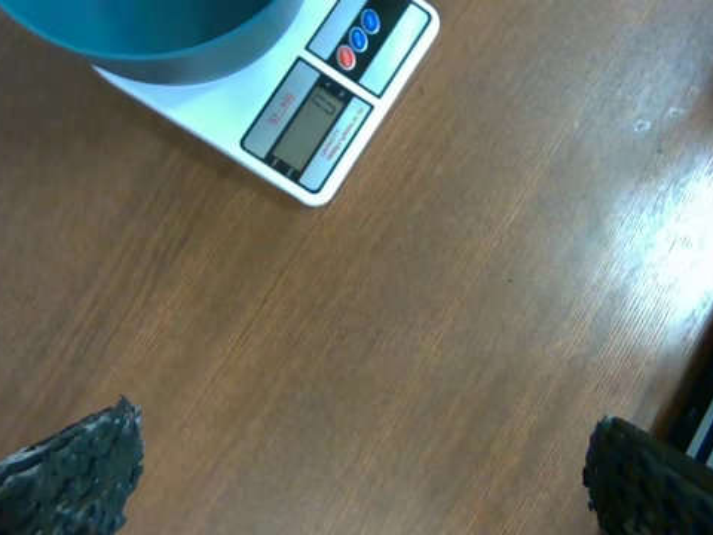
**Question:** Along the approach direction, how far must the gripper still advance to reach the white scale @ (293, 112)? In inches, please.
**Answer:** 9.3

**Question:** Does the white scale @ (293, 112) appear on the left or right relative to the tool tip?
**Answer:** left

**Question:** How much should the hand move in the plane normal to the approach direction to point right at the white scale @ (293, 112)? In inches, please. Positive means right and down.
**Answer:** [-1.9, -1.1]

